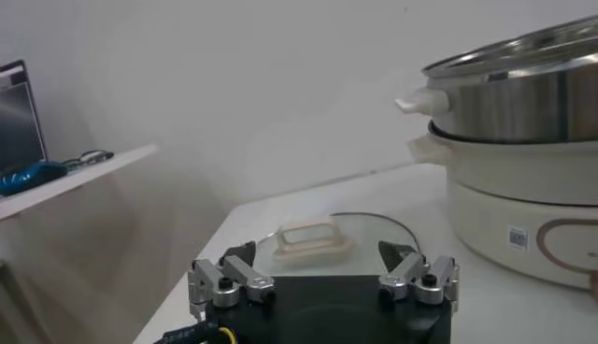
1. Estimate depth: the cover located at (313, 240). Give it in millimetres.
424 millimetres
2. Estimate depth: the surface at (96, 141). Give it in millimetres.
795 millimetres
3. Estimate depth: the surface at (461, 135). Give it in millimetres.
311 millimetres
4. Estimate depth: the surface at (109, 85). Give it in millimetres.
742 millimetres
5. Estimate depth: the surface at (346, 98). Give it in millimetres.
681 millimetres
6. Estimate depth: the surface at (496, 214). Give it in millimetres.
303 millimetres
